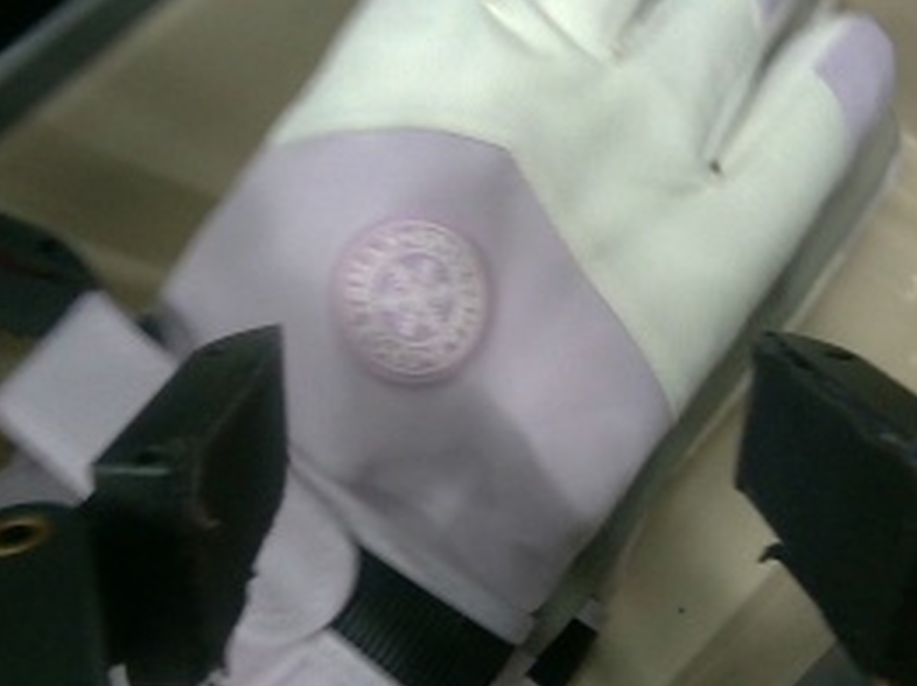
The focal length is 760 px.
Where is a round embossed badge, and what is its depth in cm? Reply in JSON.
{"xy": [407, 299], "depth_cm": 13.5}
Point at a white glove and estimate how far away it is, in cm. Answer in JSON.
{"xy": [523, 260], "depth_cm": 14.2}
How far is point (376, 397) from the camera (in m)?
0.13
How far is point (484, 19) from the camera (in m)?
0.15
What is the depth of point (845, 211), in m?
0.19
